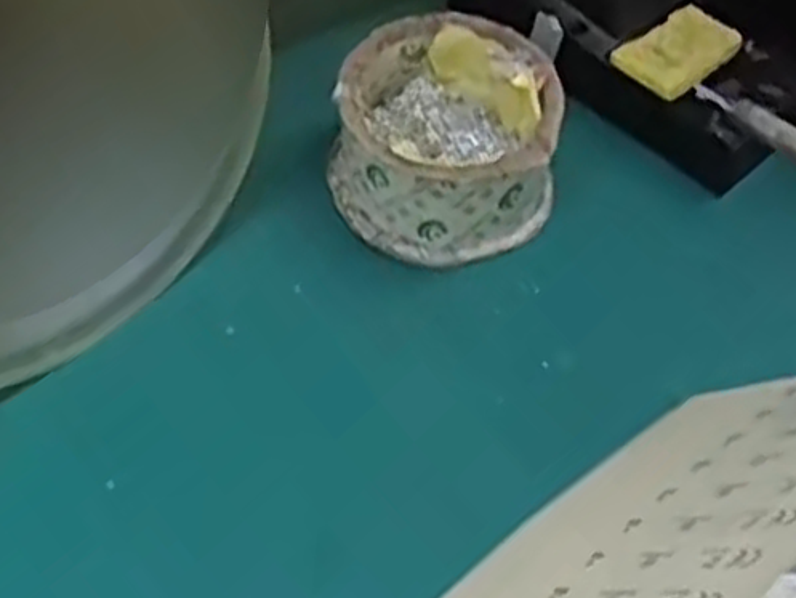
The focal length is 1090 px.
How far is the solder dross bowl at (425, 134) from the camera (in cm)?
43.7
